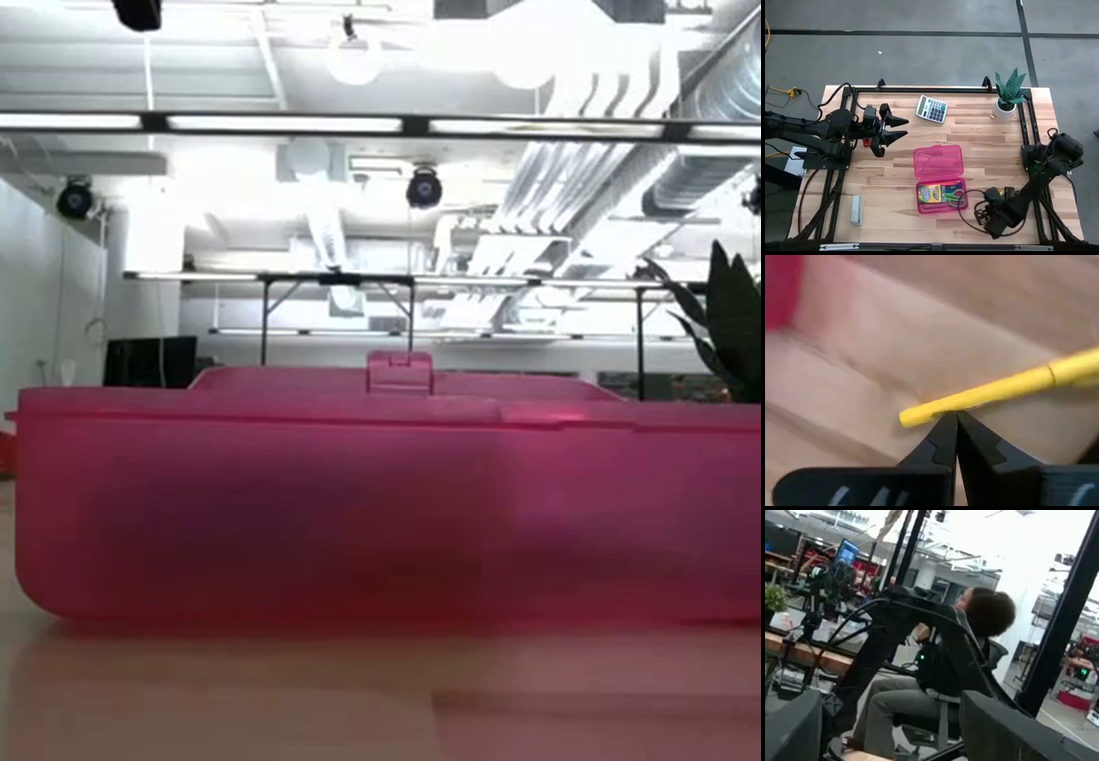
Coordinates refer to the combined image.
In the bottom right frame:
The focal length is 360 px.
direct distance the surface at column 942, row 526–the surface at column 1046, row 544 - 1.36 meters
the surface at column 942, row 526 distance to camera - 5.07 meters
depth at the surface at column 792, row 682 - 2.72 meters
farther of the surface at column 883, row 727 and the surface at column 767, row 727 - The surface at column 883, row 727
